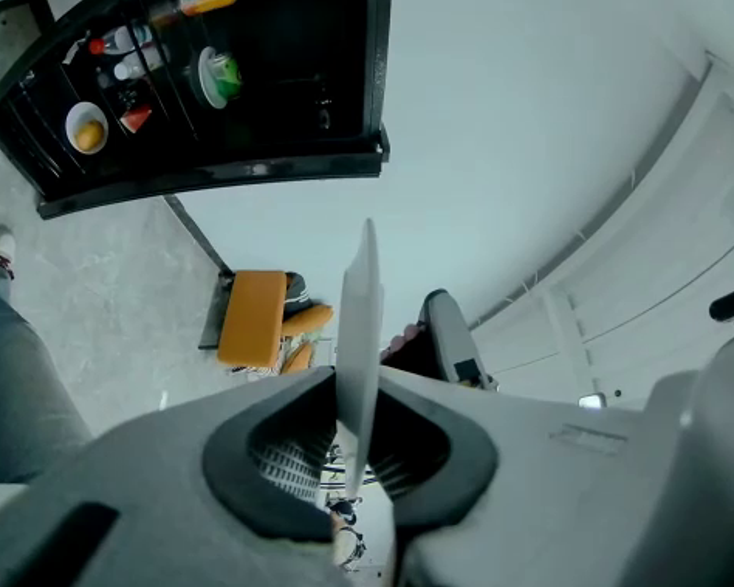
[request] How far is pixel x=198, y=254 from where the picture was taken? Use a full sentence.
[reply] In camera coordinates, pixel x=198, y=254 has a depth of 127.5 centimeters.
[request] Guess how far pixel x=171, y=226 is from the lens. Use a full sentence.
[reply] Pixel x=171, y=226 appears at a camera distance of 100.5 centimeters.
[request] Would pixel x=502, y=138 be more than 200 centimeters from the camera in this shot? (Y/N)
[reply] N
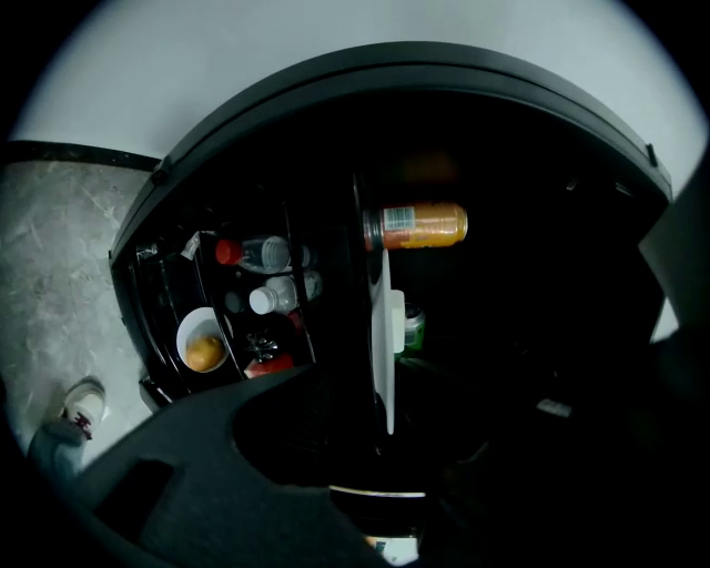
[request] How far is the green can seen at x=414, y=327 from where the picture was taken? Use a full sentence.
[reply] In camera coordinates, the green can seen at x=414, y=327 has a depth of 25.3 centimeters.
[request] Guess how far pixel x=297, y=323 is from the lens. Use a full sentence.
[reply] Pixel x=297, y=323 appears at a camera distance of 29.4 centimeters.
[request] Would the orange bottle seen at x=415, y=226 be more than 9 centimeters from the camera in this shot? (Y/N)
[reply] Y
